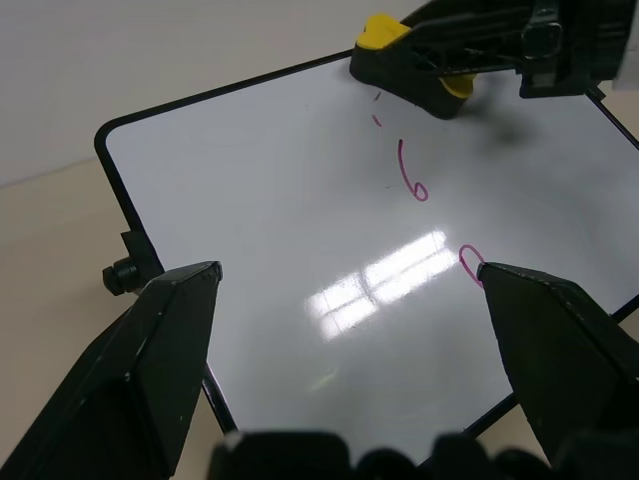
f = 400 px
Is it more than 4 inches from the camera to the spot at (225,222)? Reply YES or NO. YES
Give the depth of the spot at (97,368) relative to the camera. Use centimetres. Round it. 6
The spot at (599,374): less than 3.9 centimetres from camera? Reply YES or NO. NO
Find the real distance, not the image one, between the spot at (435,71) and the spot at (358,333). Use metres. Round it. 0.13
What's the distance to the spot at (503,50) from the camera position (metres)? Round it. 0.17
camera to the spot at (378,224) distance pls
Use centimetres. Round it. 20
